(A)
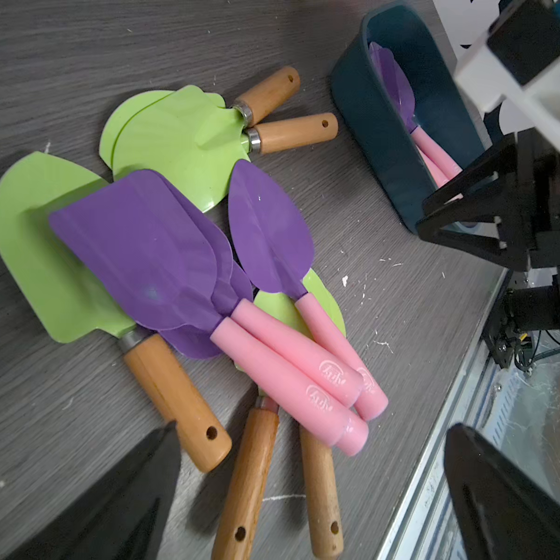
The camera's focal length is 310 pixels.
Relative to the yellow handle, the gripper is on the right.
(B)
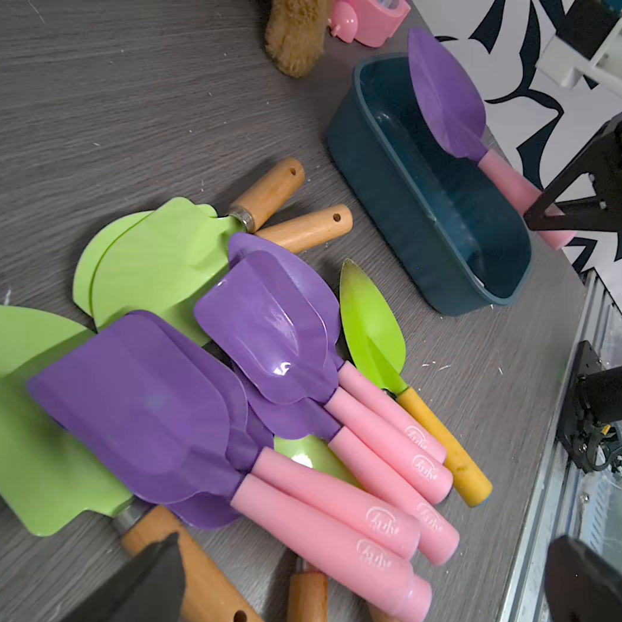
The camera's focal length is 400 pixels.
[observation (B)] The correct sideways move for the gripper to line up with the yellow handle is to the right.
